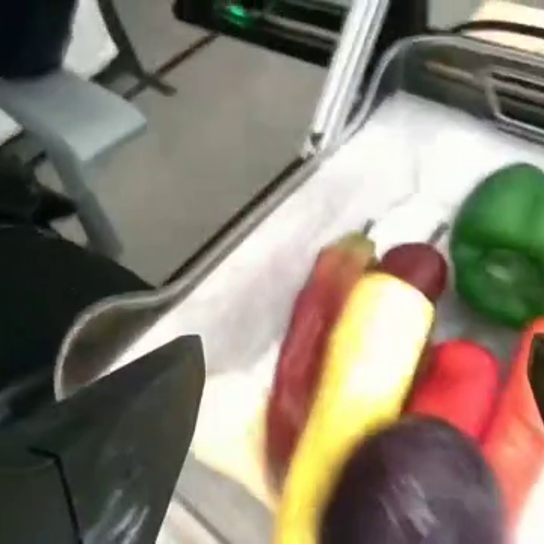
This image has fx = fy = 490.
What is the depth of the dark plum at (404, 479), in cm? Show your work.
True size ~ 4.6 cm
Opposite edges: (340, 479), (494, 479)
Apparent size = 494 - 340 = 154 px
Distance from the camera = focal length * true size / apparent size = 490 * 4.6 / 154 = 14.6 cm
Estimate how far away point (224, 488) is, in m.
0.233
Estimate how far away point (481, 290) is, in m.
0.235
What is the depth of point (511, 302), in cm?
22.7
